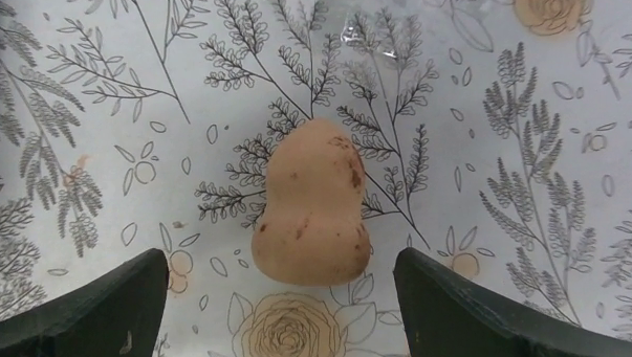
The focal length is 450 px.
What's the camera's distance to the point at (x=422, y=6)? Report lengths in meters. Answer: Around 0.173m.
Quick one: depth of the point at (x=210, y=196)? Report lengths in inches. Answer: Around 6.6in.
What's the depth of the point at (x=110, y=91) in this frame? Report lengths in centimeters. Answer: Around 16.7cm.
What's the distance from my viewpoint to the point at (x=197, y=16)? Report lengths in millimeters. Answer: Around 169mm.
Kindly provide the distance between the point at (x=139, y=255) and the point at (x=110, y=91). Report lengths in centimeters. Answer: Around 7.3cm.
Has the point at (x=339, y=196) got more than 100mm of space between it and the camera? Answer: Yes.
